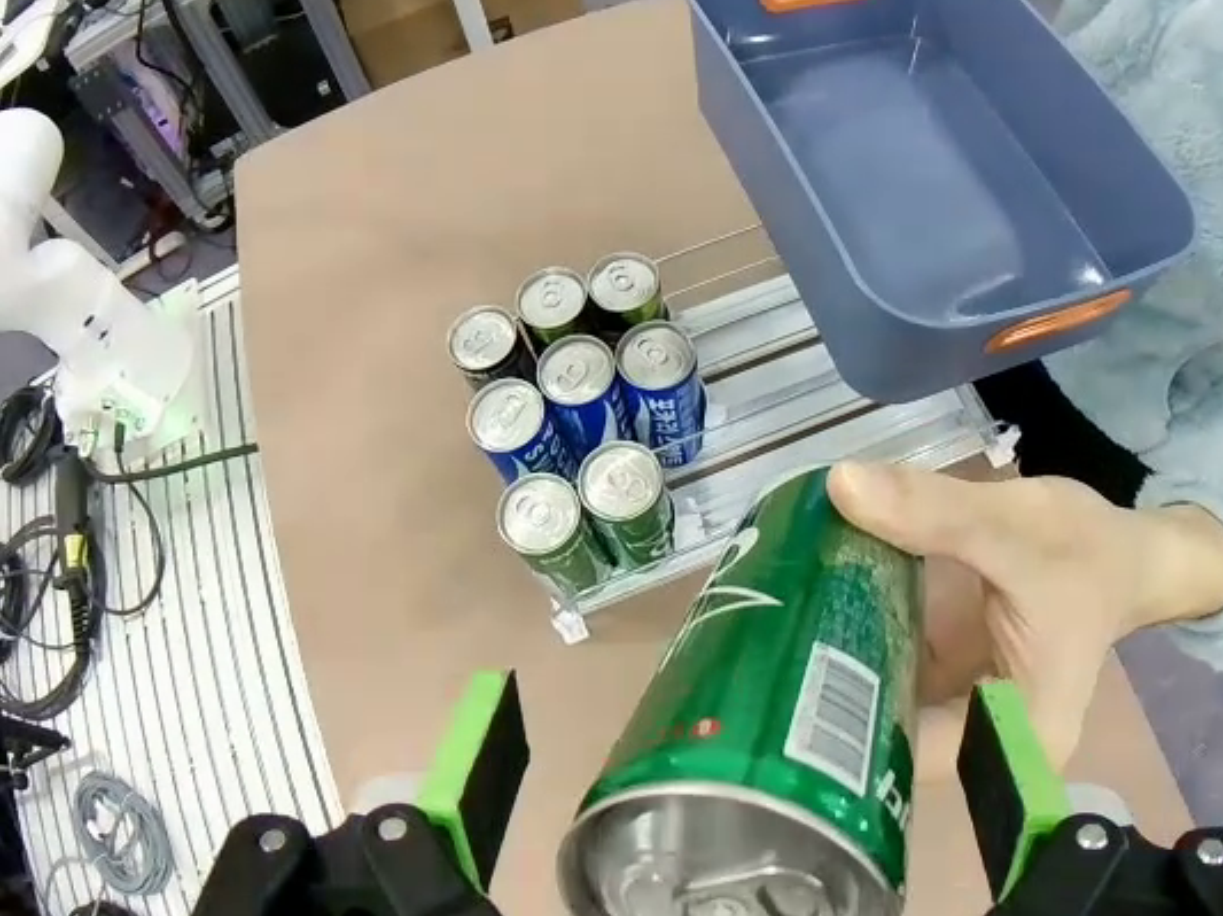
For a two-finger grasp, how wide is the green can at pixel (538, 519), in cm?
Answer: 5
